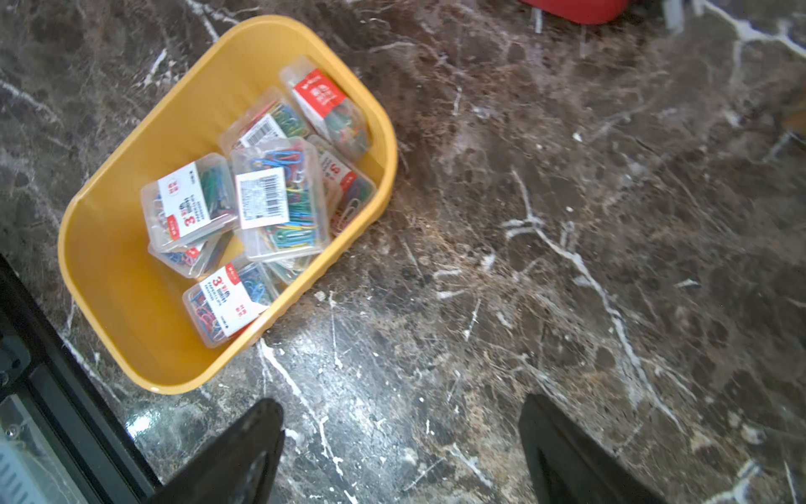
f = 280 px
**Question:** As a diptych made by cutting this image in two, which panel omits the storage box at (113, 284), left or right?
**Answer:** Right.

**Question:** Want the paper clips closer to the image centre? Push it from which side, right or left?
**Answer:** Left.

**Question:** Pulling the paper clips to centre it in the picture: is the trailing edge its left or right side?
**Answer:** Left.

